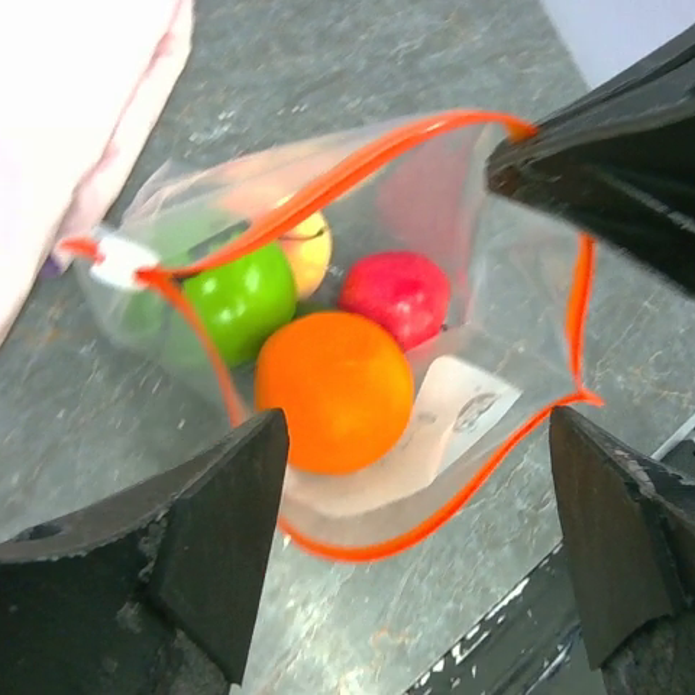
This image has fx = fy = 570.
To get my fingers lined up with the pink cloth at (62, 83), which way and how far do I move sideways? Roughly is fine. Answer: 212 millimetres left.
How far the fingers are from the orange fruit at (336, 372)? Roughly is fine. Answer: 110 millimetres.
What distance separates the pink cloth from the camera? Roughly is fine. Answer: 335 millimetres.
